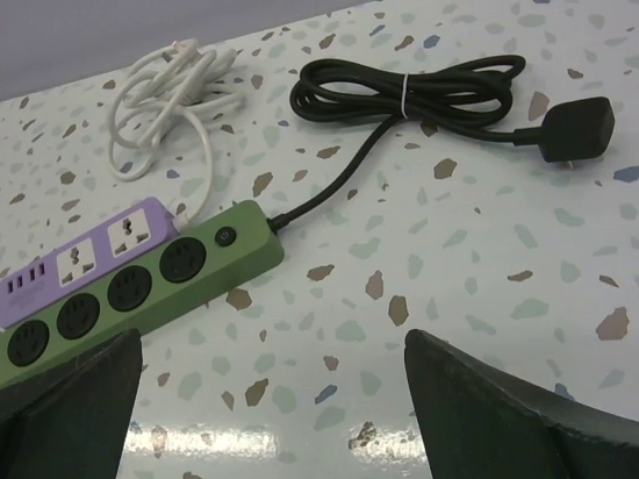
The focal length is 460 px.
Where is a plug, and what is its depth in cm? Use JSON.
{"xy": [575, 130], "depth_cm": 27.0}
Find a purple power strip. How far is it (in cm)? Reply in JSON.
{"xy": [129, 233], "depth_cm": 36.0}
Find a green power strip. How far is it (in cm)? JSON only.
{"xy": [232, 249], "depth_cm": 31.8}
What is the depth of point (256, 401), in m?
0.295
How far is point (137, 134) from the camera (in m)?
0.453
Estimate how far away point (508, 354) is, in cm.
25.9
